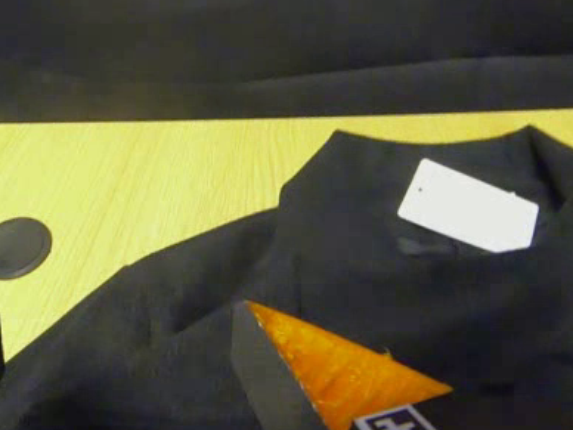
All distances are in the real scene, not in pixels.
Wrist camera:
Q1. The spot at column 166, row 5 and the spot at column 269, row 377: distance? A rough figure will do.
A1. 0.40 meters.

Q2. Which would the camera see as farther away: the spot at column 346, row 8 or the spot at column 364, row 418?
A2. The spot at column 346, row 8.

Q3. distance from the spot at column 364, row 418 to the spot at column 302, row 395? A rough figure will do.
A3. 0.02 meters.

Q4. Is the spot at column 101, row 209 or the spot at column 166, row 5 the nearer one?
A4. The spot at column 101, row 209.

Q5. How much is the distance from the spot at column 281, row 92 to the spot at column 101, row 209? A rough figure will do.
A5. 0.28 meters.

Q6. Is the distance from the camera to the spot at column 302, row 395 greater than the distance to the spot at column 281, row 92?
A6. No.

